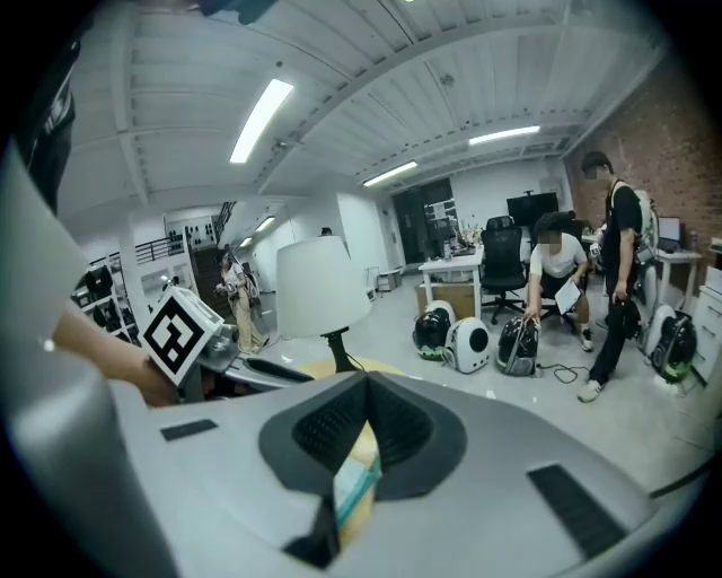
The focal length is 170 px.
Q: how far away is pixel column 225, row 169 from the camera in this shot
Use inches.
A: 77.8
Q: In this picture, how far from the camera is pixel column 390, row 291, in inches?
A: 156.2
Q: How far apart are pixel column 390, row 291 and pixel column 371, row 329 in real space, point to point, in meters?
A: 1.730
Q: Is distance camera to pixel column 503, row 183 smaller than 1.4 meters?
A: no
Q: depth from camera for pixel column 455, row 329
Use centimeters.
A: 121.8
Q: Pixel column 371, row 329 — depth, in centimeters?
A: 238.7
